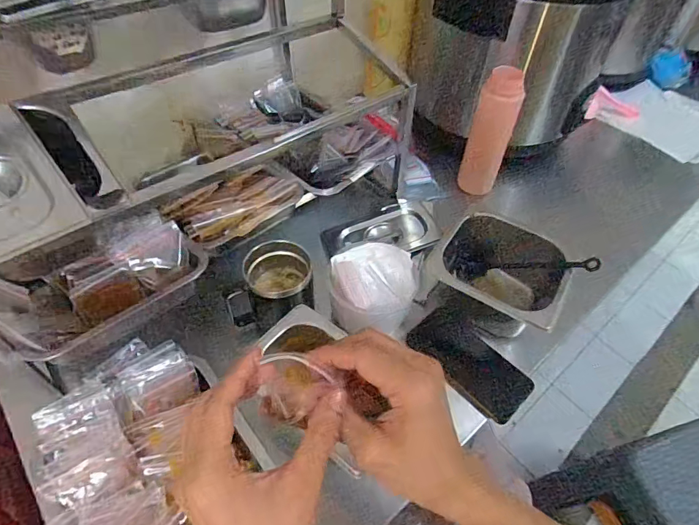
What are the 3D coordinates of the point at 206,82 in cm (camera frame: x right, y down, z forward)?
(-25.8, -32.8, 78.4)

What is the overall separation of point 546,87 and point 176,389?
32.23 inches

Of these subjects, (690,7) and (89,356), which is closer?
(89,356)

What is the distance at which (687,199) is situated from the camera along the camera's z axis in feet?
3.17

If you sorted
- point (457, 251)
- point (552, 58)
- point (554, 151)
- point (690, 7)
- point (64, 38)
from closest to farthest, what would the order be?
point (64, 38)
point (457, 251)
point (552, 58)
point (554, 151)
point (690, 7)

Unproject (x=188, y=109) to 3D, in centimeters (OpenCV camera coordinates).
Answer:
(-29.2, -28.1, 79.0)

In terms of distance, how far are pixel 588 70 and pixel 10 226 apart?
89.0 cm

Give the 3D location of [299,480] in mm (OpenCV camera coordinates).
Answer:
(-29, 130, 255)

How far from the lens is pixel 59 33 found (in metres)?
0.47

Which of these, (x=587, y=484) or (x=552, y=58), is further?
(x=587, y=484)

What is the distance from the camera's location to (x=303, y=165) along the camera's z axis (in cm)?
69.2

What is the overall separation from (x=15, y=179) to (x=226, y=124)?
37.4cm

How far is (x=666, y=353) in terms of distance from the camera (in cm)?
139.7

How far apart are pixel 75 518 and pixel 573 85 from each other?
0.96 m

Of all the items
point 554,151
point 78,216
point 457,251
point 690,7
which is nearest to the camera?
point 78,216

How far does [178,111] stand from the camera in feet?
2.57

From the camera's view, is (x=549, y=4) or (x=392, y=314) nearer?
(x=392, y=314)

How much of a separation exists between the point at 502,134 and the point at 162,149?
60.2cm

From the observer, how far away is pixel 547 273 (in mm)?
584

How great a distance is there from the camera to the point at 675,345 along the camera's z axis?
4.635 feet

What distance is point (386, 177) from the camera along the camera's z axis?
76.9cm

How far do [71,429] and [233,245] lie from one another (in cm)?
26.9

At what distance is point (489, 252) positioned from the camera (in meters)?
0.64
